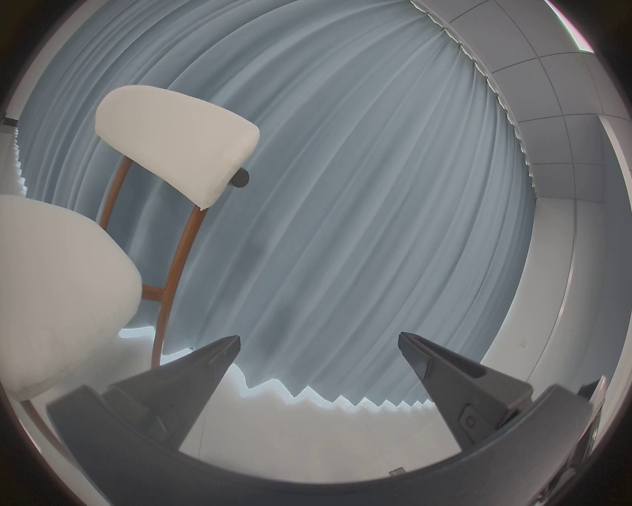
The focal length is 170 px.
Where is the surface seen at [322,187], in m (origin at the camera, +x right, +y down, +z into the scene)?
(0.020, -0.213, 0.523)

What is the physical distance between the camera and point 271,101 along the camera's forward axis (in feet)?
1.384

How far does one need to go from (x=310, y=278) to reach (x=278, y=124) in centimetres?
49.0

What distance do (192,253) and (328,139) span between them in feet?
1.756

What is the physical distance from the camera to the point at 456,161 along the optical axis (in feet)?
2.031

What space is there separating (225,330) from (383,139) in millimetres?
885

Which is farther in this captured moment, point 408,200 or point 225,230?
point 408,200

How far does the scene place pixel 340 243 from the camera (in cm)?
54.2

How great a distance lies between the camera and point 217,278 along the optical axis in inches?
20.26

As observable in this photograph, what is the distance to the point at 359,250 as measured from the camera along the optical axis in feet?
2.050

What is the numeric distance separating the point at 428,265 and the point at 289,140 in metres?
0.737

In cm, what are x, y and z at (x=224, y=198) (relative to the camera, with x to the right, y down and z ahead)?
(-25.1, -15.3, 42.1)

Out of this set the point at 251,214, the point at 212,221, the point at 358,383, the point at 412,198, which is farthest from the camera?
the point at 358,383

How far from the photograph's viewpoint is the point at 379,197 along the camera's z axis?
0.528m

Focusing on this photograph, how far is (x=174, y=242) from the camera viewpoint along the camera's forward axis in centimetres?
42.4

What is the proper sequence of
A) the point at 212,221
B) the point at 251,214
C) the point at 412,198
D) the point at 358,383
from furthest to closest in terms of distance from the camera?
the point at 358,383 > the point at 412,198 > the point at 251,214 > the point at 212,221

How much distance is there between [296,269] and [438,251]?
637 mm

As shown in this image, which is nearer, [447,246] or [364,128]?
[364,128]

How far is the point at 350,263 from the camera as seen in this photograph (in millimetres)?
628

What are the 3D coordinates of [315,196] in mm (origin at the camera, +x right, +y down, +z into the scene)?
(-2, -181, 524)

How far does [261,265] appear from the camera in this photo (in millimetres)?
471

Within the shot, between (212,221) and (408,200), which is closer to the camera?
(212,221)

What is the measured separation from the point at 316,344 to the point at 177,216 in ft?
2.219
